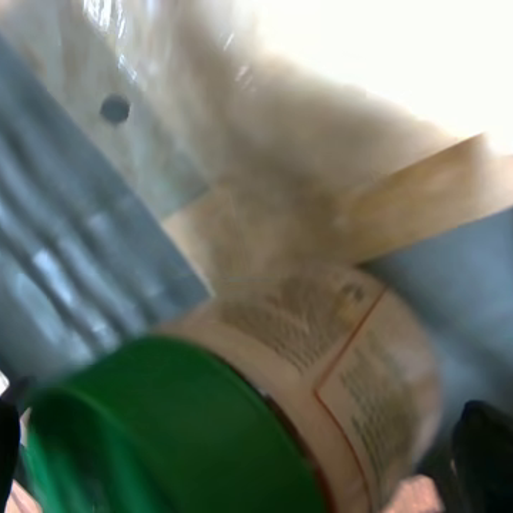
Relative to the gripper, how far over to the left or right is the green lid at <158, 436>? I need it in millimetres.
left: 10 mm
